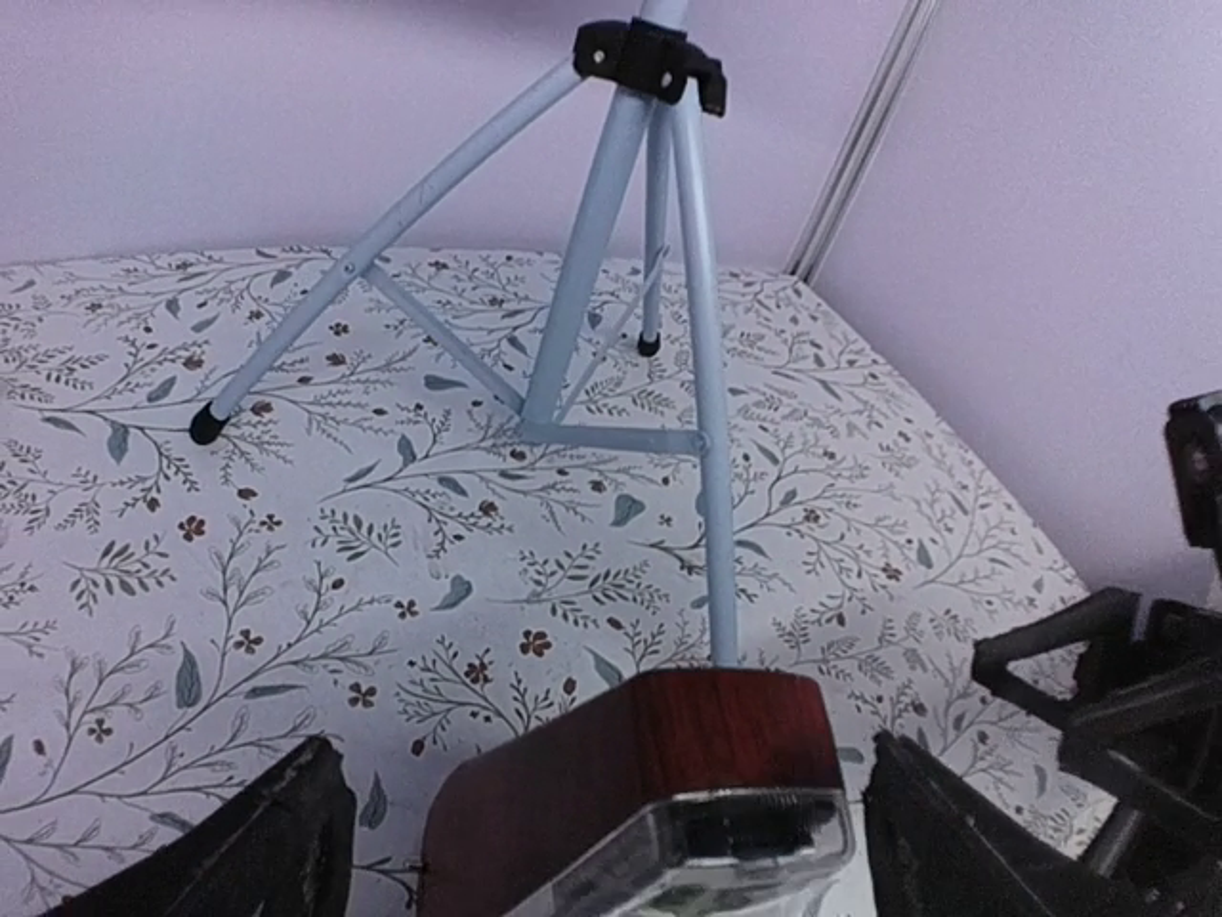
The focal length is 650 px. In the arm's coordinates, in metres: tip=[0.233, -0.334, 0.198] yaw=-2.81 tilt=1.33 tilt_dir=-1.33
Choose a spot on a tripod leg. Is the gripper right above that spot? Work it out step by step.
Tripod leg: pixel (562, 77)
Where the gripper would land: (587, 800)
Offset right in the picture ~ -0.038 m
Offset up in the picture ~ 0.253 m
Picture right, in the arm's axes = (cos(yaw), sin(yaw)) = (cos(-2.81), sin(-2.81)) = (-0.946, -0.326)
Picture up, in the arm's axes = (-sin(yaw), cos(yaw)) = (0.326, -0.946)
Move = offset right * picture right + offset up * picture up = -0.038 * (-0.946, -0.326) + 0.253 * (0.326, -0.946) = (0.118, -0.227) m
New position = tip + move = (0.233, -0.334) + (0.118, -0.227) = (0.351, -0.561) m
Distance to move = sqrt(0.118**2 + (-0.227)**2) = 0.256 m
Lined up (within 0.02 m)? 0.256 >= 0.02, so no
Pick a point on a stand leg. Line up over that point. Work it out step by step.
Stand leg: pixel (631, 113)
Where the gripper would land: (587, 800)
Offset right in the picture ~ -0.004 m
Offset up in the picture ~ 0.255 m
Picture right, in the arm's axes = (cos(yaw), sin(yaw)) = (cos(-2.81), sin(-2.81)) = (-0.946, -0.326)
Picture up, in the arm's axes = (-sin(yaw), cos(yaw)) = (0.326, -0.946)
Move = offset right * picture right + offset up * picture up = -0.004 * (-0.946, -0.326) + 0.255 * (0.326, -0.946) = (0.087, -0.240) m
New position = tip + move = (0.233, -0.334) + (0.087, -0.240) = (0.320, -0.574) m
Distance to move = sqrt(0.087**2 + (-0.240)**2) = 0.255 m
Lined up before moving (within 0.02 m)? 0.255 >= 0.02, so no
